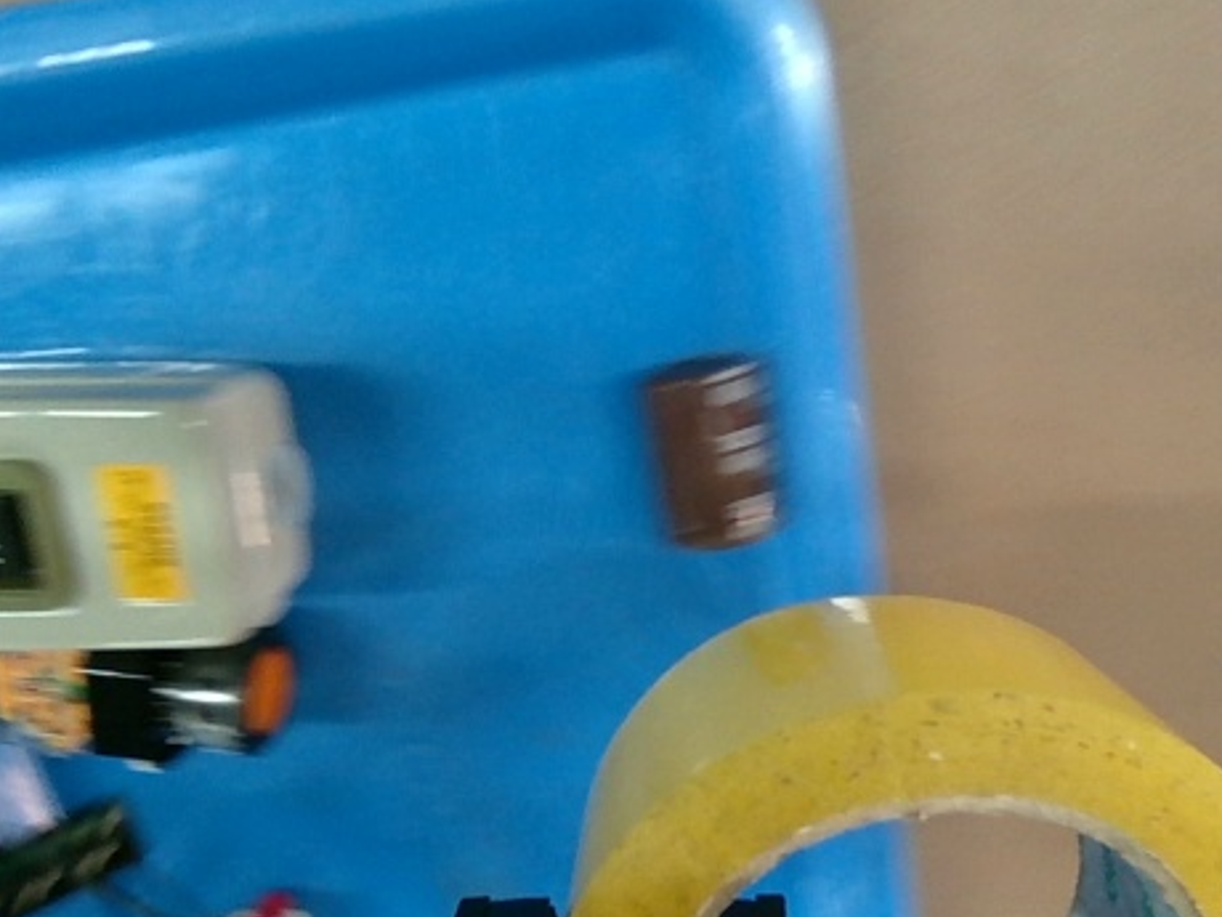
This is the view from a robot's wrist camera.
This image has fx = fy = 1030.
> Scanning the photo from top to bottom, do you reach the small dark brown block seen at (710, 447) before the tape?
yes
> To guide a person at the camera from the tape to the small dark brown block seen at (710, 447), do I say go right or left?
left
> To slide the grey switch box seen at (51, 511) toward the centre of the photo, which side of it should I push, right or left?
left
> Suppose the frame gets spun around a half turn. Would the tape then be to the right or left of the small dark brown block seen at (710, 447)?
left
